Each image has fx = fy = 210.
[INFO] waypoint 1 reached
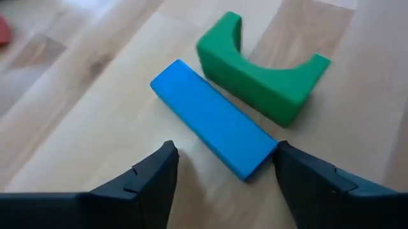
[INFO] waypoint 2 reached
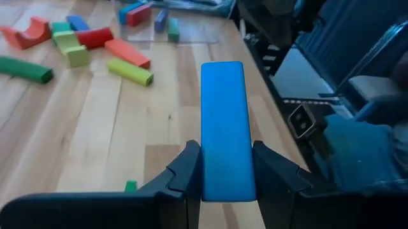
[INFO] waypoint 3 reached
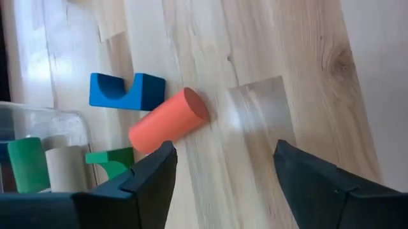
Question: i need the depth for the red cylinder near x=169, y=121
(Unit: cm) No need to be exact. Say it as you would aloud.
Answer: Fifteen centimetres

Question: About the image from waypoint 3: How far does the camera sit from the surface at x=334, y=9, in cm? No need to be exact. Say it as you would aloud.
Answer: Thirteen centimetres

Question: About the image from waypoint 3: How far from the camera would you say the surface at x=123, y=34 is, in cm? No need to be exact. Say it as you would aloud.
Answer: Twenty-one centimetres

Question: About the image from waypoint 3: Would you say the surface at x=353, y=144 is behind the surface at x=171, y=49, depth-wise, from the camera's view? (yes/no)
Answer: No

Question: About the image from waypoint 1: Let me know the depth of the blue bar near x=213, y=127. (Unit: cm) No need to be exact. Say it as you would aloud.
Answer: Ten centimetres

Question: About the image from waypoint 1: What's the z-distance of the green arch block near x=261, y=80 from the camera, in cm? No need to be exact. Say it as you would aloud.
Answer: Nine centimetres

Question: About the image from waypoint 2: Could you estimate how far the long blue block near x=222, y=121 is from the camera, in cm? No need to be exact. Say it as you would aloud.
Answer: Ten centimetres

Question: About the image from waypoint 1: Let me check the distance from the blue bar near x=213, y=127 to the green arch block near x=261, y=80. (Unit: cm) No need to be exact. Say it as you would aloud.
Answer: Three centimetres

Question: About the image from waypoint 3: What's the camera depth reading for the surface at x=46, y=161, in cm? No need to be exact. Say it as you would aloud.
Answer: Twenty-two centimetres

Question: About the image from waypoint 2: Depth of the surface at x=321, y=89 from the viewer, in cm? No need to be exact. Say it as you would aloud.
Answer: Two hundred seven centimetres

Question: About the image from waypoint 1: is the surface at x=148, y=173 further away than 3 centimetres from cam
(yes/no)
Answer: Yes

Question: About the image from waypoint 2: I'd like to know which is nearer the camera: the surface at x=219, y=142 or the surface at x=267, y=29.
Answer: The surface at x=219, y=142

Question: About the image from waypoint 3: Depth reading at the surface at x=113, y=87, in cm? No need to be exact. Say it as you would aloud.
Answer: Nineteen centimetres

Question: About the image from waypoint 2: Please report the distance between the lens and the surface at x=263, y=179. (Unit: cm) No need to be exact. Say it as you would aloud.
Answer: Eight centimetres

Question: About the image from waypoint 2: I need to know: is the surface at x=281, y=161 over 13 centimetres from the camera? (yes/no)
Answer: No

